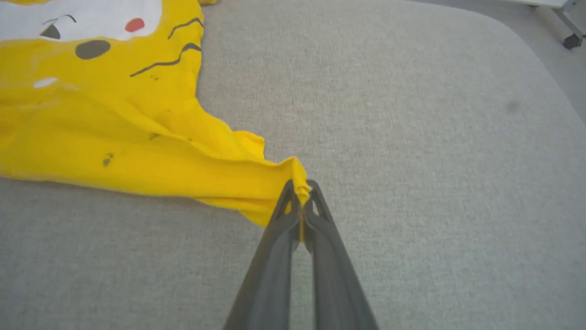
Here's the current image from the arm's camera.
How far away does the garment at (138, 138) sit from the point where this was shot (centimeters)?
15.3 cm

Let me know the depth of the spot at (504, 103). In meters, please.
0.232 m

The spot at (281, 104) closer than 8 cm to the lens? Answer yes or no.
no

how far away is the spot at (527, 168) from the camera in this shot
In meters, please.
0.201 m

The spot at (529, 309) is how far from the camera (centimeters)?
15.4 cm

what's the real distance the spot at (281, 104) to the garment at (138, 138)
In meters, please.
0.112 m

